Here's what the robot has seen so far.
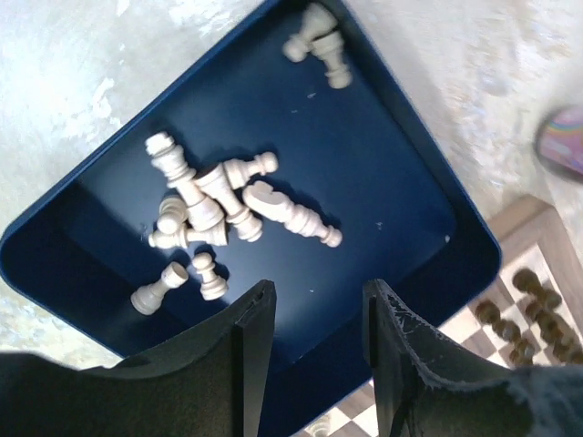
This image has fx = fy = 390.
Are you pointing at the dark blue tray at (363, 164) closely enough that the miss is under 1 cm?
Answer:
nope
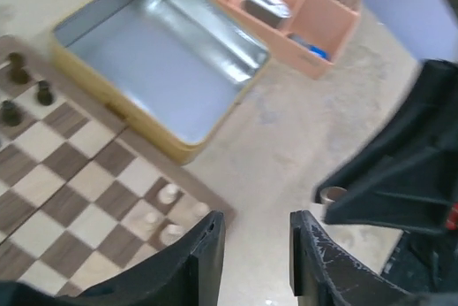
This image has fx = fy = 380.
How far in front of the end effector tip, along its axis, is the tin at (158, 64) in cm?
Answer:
around 30.8 cm
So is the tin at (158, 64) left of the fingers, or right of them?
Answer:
left
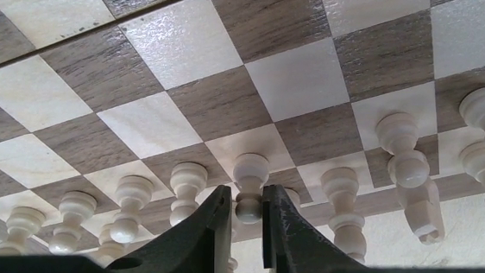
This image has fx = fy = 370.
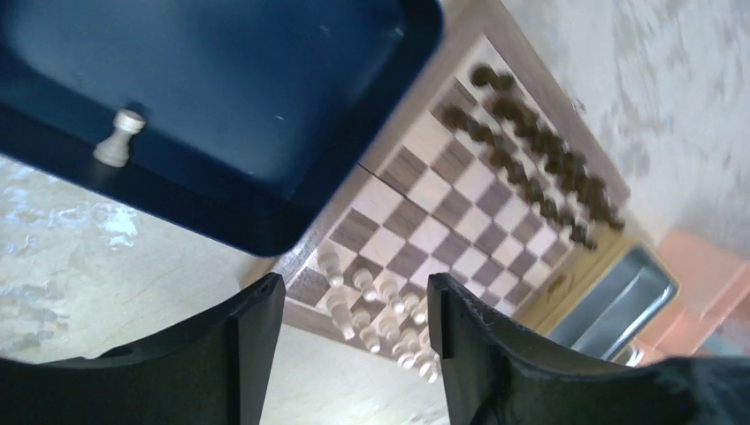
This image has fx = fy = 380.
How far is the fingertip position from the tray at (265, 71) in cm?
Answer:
around 16.1 cm
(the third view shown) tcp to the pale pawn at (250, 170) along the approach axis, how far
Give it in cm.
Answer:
around 1.2 cm
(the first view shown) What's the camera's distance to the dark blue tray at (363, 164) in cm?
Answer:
around 23.7 cm
